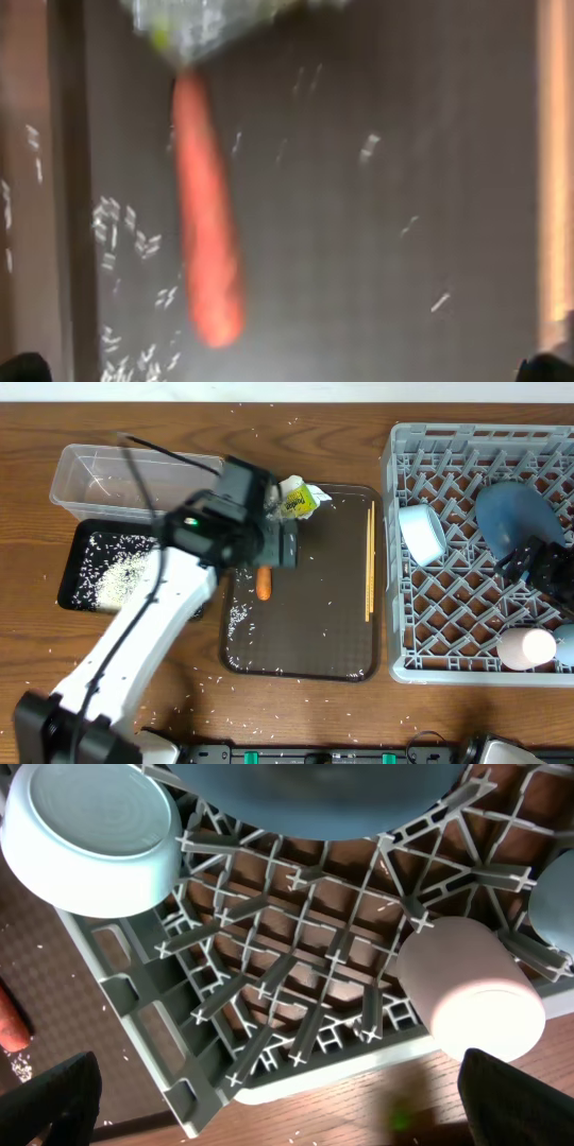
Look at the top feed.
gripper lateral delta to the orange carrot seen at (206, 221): 1.6 inches left
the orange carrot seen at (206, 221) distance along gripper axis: 5.6 inches
